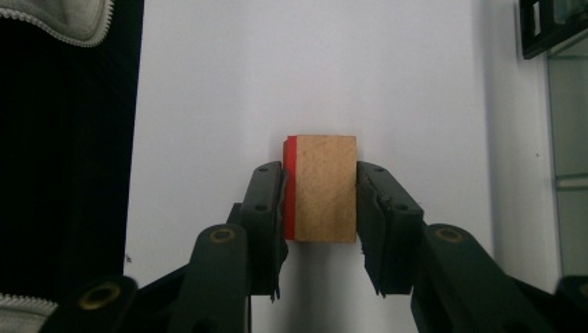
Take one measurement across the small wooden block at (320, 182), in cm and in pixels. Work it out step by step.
Real size ≈ 3.0 cm
Edges: (320, 135), (320, 242)
Size in pixels = 242 - 135 = 107 px
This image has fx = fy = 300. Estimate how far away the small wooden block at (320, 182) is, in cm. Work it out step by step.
Distance from the camera = focal length × real size / size in pixels = 300 × 3.0 / 107 = 8.4 cm
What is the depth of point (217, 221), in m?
0.117
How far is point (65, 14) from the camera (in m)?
0.197
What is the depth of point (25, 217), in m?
0.160
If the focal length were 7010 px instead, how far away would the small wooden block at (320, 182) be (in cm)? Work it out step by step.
Distance from the camera = focal length × real size / size in pixels = 7010 × 3.0 / 107 = 196.5 cm
